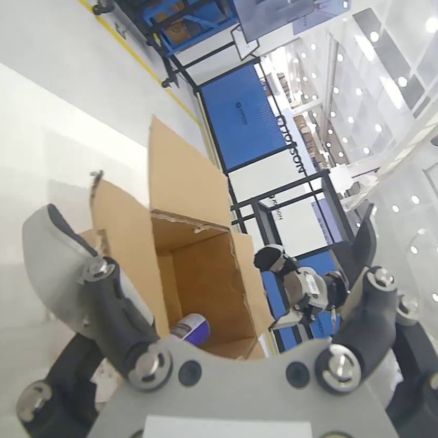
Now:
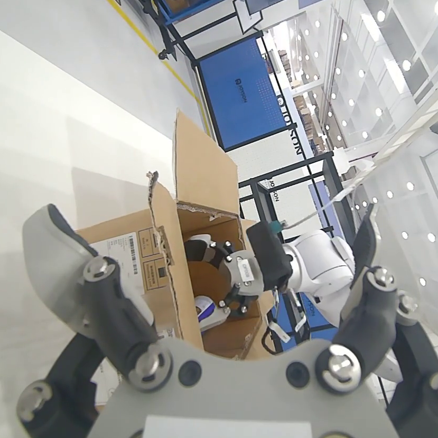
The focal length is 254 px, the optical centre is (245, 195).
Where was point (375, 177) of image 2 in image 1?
[380, 192]
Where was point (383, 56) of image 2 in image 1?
[379, 74]
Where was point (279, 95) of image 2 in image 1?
[278, 116]
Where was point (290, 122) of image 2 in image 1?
[290, 141]
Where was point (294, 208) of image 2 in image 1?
[297, 226]
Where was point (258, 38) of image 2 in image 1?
[256, 64]
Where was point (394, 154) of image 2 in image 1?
[397, 168]
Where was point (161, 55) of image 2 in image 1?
[164, 84]
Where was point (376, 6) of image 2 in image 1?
[369, 27]
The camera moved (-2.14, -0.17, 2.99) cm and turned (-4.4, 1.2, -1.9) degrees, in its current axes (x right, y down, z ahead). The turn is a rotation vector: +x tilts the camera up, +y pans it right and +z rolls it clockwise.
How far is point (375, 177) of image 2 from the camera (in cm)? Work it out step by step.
In image 1: (380, 192)
Lens distortion: small
Without the rotation = (380, 192) rotated by (4.4, -1.2, 1.9) degrees = (374, 177)
Disparity in x = 374 - 375 = -1 px, too small to triangulate
Depth by eye: about 587.2 cm
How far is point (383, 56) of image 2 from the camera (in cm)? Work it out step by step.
In image 1: (379, 74)
Lens distortion: too large to triangulate
Depth by eye: about 438.1 cm
